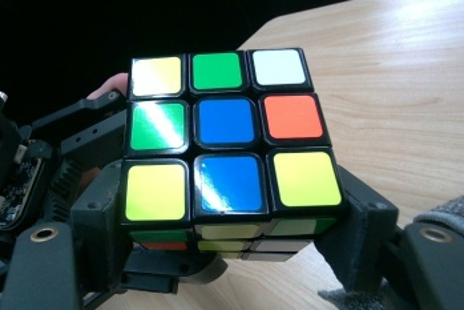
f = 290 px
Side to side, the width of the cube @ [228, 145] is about 1.6 cm.
